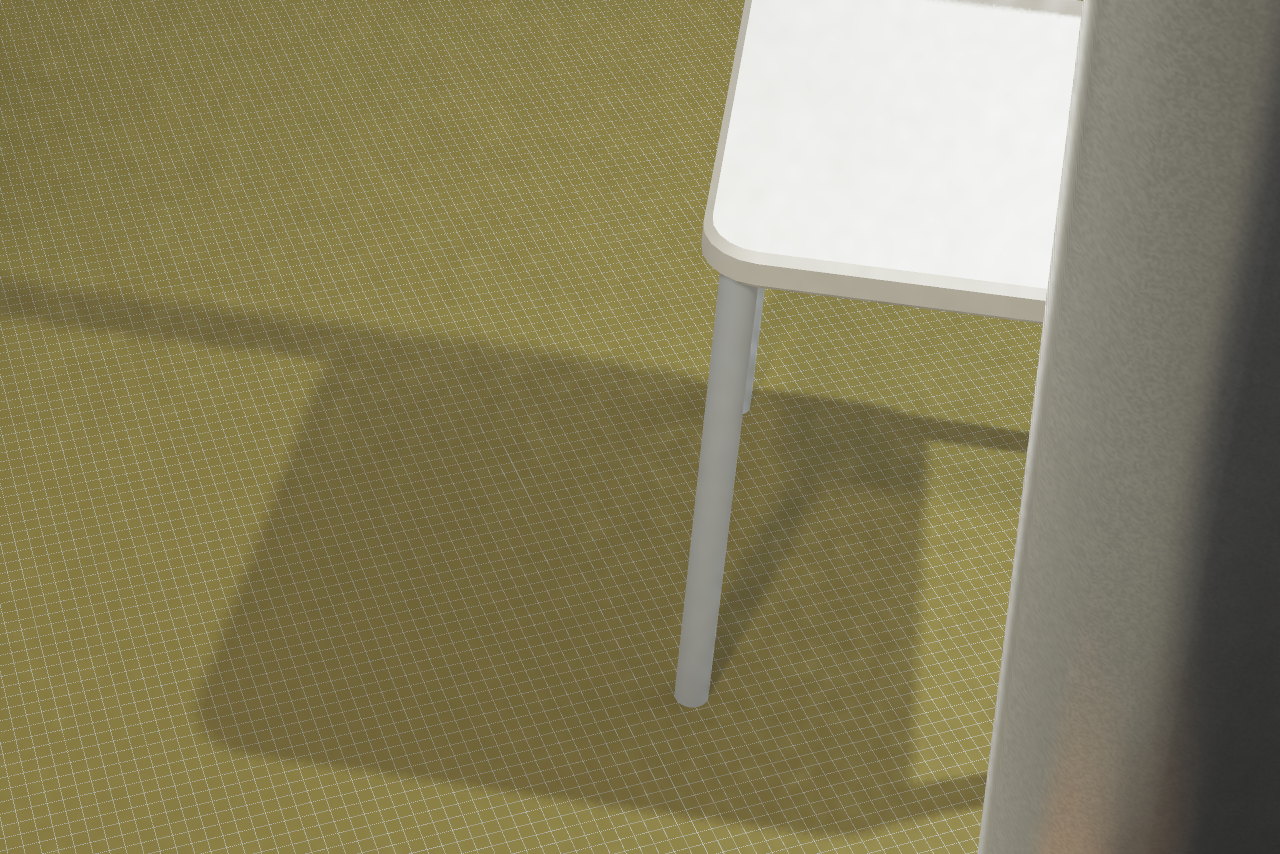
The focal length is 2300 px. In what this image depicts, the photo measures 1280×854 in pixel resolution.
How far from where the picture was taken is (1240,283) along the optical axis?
29.0cm

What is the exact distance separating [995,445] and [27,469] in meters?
0.886

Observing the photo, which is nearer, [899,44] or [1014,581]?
[1014,581]

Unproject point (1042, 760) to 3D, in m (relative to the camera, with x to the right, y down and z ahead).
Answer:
(0.065, 0.054, 0.371)

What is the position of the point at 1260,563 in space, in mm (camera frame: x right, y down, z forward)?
(86, 19, 317)

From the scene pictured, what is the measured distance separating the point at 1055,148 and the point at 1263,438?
4.709ft

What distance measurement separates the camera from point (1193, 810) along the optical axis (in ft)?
1.154

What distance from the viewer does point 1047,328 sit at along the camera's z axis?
13.41 inches

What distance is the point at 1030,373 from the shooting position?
2244 mm

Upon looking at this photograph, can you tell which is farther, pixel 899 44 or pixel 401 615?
pixel 401 615

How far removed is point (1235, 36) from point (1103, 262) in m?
0.045

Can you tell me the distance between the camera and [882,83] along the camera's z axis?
1.759 meters

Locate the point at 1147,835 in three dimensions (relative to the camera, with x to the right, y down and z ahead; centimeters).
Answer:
(7.9, 6.4, 35.9)

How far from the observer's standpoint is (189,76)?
2.557 m

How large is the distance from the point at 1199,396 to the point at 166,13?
2.479 m

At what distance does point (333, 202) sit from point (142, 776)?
0.792 meters

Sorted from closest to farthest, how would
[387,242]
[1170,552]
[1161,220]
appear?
[1161,220]
[1170,552]
[387,242]

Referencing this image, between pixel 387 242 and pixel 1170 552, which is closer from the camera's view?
pixel 1170 552

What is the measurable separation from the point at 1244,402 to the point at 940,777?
157.0cm

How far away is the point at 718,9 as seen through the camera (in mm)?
2745

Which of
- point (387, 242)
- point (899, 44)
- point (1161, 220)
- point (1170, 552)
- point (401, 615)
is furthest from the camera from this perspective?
point (387, 242)

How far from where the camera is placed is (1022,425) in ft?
7.159

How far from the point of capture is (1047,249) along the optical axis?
1.604 meters
